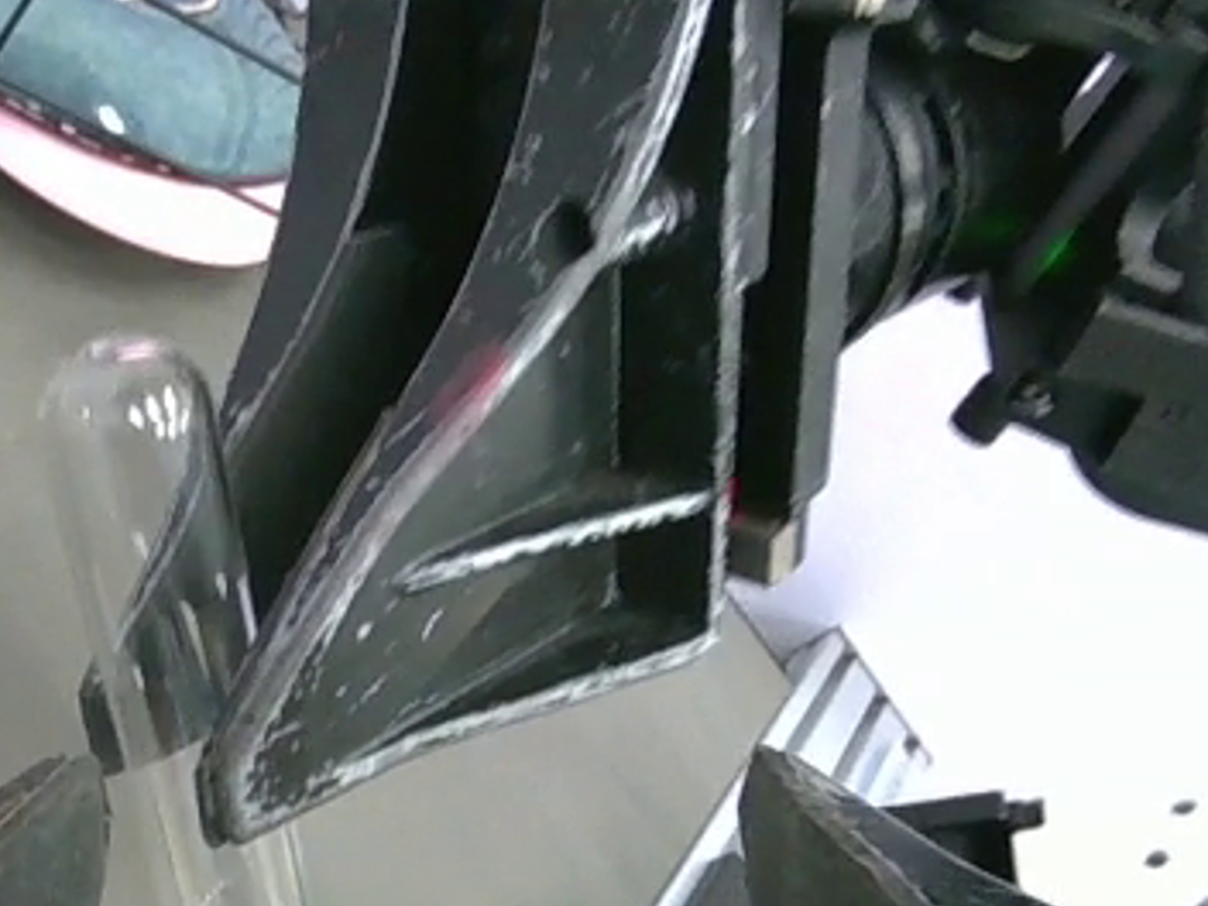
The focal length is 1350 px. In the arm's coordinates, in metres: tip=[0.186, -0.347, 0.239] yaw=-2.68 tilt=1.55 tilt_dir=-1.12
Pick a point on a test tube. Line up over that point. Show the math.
Test tube: pixel (128, 410)
Where the gripper would land: (278, 878)
Gap right in the image ≈ -0.044 m
Gap up in the image ≈ 0.025 m
Image right, in the arm's axes = (cos(yaw), sin(yaw)) = (cos(-2.68), sin(-2.68)) = (-0.895, -0.445)
Image up, in the arm's axes = (-sin(yaw), cos(yaw)) = (0.445, -0.895)
Move = gap right * image right + gap up * image up = -0.044 * (-0.895, -0.445) + 0.025 * (0.445, -0.895) = (0.051, -0.003) m
Goal = tip + move = (0.186, -0.347) + (0.051, -0.003) = (0.237, -0.350) m
Distance to move = sqrt(0.051^2 + (-0.003)^2) = 0.051 m
Lined up to begin with (within 0.02 m)? 0.051 >= 0.02, so no
